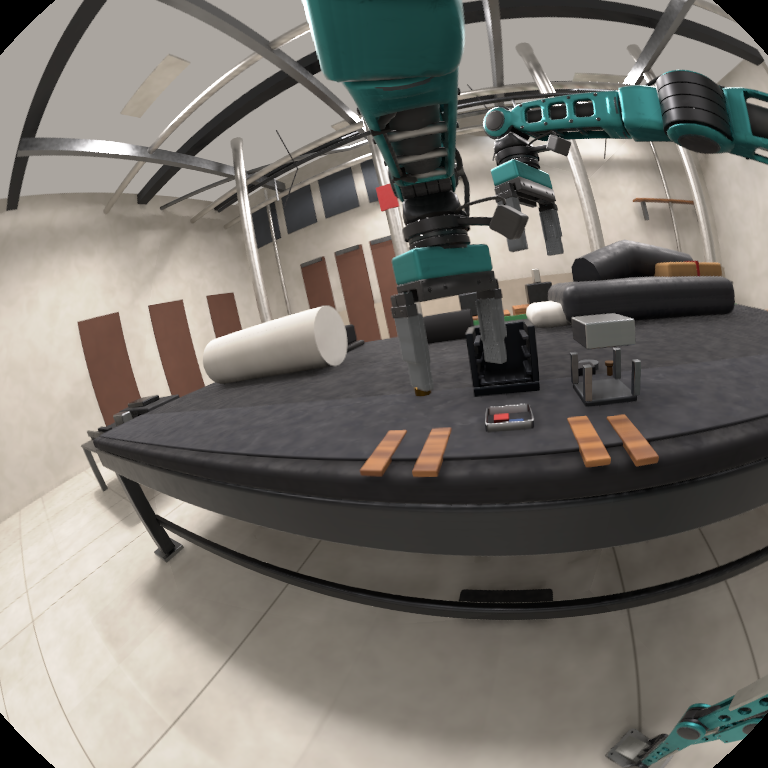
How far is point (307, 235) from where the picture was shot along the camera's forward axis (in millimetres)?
6725

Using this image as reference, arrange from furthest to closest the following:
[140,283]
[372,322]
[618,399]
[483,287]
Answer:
[372,322], [140,283], [618,399], [483,287]

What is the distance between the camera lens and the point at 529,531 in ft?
1.331

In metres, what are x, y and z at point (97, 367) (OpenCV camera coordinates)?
(-4.969, -0.286, 3.621)

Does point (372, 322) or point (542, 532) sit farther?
point (372, 322)

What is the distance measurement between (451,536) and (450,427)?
207 millimetres

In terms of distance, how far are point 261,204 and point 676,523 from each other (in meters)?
7.945

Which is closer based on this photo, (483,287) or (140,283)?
(483,287)

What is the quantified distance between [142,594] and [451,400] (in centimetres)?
199.9

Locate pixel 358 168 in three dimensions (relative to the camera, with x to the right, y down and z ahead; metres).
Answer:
(-0.586, -4.949, 5.773)

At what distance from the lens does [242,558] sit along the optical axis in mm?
1072

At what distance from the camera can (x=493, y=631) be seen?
31.60 inches

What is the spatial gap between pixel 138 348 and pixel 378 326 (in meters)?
5.146

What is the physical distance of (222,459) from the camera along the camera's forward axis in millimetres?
657

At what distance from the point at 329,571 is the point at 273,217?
8.070m

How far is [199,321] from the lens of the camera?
19.347 feet

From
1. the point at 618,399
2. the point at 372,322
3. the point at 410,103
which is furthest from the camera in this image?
the point at 372,322

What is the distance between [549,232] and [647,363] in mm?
567

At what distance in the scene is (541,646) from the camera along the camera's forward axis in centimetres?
67.2

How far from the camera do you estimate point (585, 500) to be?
1.196ft

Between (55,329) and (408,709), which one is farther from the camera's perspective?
(55,329)

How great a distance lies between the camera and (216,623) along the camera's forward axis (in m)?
0.958

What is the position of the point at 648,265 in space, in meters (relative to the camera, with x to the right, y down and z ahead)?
(1.527, -0.684, 1.193)
